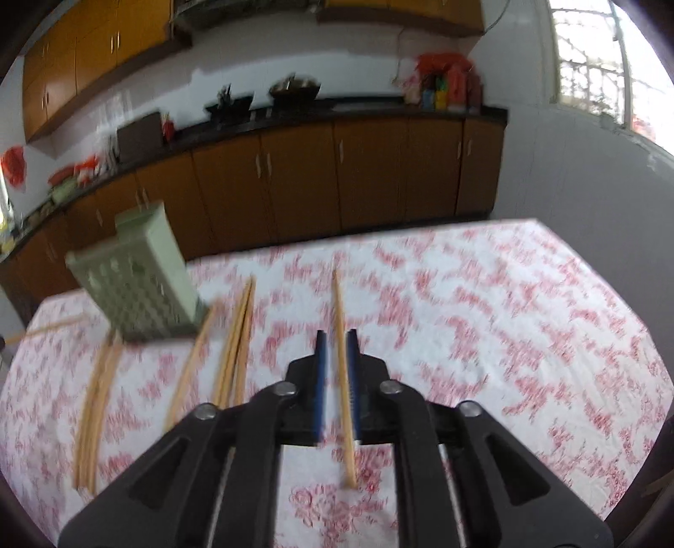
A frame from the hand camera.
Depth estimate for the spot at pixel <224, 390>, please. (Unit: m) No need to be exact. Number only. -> 0.21
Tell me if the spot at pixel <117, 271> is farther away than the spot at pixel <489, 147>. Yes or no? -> No.
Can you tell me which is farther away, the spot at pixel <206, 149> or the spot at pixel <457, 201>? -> spot at pixel <457, 201>
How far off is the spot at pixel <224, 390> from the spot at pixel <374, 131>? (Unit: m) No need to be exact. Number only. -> 1.34
